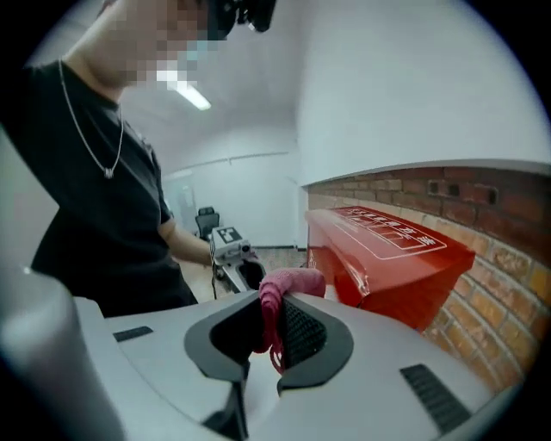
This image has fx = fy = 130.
How far are the point at (x=220, y=121) and the point at (x=378, y=239) from each other? Answer in m. Just the number. 3.48
Using depth, how far is the point at (x=219, y=234) from the point at (x=256, y=201)? Answer in m. Just the number. 2.58
From the camera, how far is the point at (x=283, y=142)? Answer in m. Just the number. 2.44
How far is the point at (x=324, y=178) from me, looking through this camera? Answer in m. Just the number. 1.01
Give an estimate of the distance between the point at (x=324, y=178) and the point at (x=283, y=142). Answer in m. Just the number. 1.98
What depth does the camera see the point at (x=378, y=239) at? Answer in m. Just the number. 0.15
Between the point at (x=256, y=201) and the point at (x=219, y=234), which is nearer the lens? point at (x=219, y=234)
